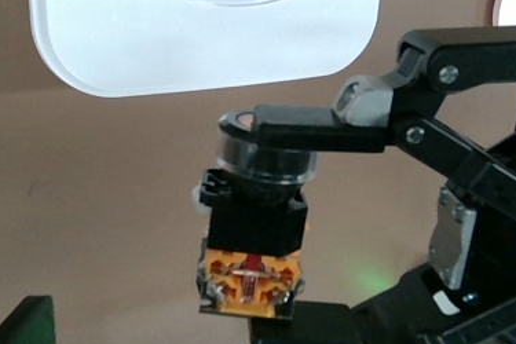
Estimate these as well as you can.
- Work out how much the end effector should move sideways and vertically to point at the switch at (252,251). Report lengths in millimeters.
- 13 mm right, 22 mm up
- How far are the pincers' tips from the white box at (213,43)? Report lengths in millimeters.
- 306 mm
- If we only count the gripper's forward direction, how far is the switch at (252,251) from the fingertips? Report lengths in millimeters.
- 6 mm
